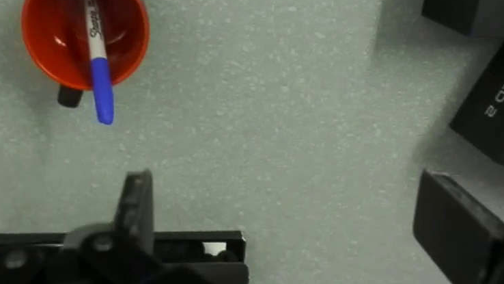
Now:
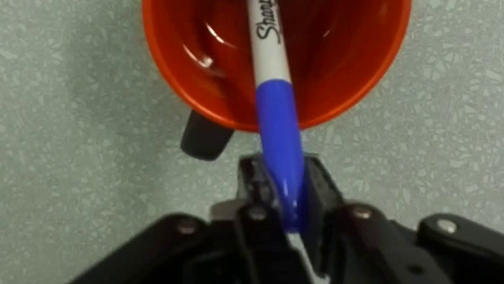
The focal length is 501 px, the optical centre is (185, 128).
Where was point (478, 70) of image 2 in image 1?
[227, 60]
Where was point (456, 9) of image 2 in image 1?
[213, 26]
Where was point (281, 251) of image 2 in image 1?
on the gripper
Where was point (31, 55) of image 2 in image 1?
out of view
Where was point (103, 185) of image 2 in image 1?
[11, 122]
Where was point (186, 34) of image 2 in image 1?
[58, 33]
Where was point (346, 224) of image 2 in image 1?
on the gripper
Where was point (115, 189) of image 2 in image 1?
[19, 124]
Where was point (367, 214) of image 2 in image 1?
on the gripper
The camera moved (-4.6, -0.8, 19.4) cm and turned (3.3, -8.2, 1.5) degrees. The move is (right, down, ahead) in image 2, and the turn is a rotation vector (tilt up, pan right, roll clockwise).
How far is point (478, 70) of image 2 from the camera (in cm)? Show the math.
Match in image 1: (227, 60)
Lens distortion: small
With the camera's turn undone = (227, 60) rotated by (-3.3, 8.2, -1.5) degrees = (299, 86)
Disparity in x = 299 − 478 = -179 px
Pixels from centre = 299 − 185 = 114 px
Depth = (focal length × move right − pixels from centre × move ahead) ÷ disparity = (501 × (-4.6) − 114 × 19.4) ÷ (-179) = (-2304.6 − 2211.6) ÷ (-179) = -4516.2 ÷ (-179) = 25.2 cm
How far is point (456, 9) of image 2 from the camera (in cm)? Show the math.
Match in image 1: (213, 26)
Lens distortion: small
With the camera's turn undone = (213, 26) rotated by (-3.3, 8.2, -1.5) degrees = (283, 53)
Disparity in x = 283 − 456 = -173 px
Pixels from centre = 283 − 185 = 98 px
Depth = (focal length × move right − pixels from centre × move ahead) ÷ disparity = (501 × (-4.6) − 98 × 19.4) ÷ (-173) = (-2304.6 − 1901.2) ÷ (-173) = -4205.8 ÷ (-173) = 24.3 cm
